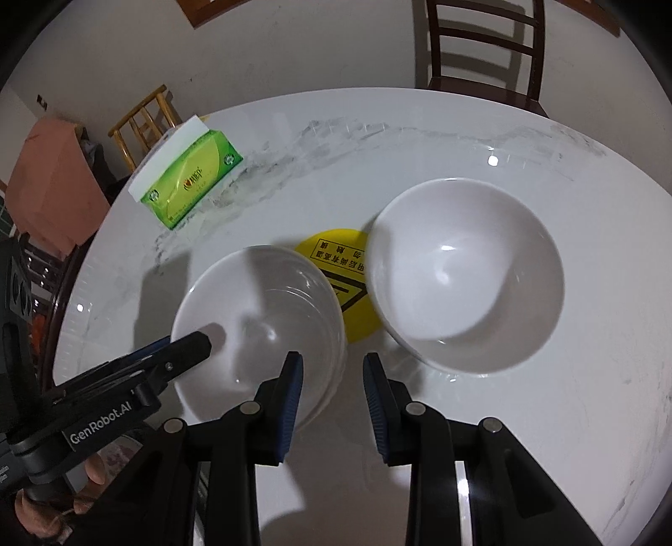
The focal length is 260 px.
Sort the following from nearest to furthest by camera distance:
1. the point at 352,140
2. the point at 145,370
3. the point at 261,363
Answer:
1. the point at 145,370
2. the point at 261,363
3. the point at 352,140

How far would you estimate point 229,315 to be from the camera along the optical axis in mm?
169

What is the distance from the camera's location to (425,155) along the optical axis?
0.741 feet

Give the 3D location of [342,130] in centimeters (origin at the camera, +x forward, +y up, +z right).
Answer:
(27.2, 19.4, 1.3)

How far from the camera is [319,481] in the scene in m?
0.146

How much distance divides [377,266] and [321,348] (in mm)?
62

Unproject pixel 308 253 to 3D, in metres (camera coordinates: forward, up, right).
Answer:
(0.216, 0.031, -0.019)

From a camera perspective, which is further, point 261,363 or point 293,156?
point 293,156

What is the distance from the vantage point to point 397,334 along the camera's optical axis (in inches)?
4.49

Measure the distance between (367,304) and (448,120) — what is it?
0.827 ft

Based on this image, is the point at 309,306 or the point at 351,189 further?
the point at 351,189

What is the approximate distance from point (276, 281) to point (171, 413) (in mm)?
177

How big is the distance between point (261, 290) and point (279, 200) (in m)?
0.124

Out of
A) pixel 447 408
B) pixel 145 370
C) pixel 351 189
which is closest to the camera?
pixel 145 370

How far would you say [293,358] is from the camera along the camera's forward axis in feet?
0.355

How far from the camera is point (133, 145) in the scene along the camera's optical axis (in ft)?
3.465

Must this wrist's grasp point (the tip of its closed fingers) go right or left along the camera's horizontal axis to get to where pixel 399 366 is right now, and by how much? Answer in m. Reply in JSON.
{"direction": "right", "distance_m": 0.044}

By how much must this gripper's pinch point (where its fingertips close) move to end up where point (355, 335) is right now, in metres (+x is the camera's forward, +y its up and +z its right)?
(0.051, 0.004, 0.016)

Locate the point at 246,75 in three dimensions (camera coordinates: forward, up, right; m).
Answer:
(0.741, 0.880, -0.349)

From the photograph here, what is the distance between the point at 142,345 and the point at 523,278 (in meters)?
0.364

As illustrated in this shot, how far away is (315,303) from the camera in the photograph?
157 mm

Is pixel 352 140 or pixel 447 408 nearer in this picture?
pixel 447 408

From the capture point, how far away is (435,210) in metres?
0.148

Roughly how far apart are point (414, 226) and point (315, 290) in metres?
0.073

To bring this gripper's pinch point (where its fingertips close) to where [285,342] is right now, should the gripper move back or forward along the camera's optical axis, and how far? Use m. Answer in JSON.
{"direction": "forward", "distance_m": 0.046}

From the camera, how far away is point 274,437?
0.067m

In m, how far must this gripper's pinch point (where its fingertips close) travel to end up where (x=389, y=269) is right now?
0.062
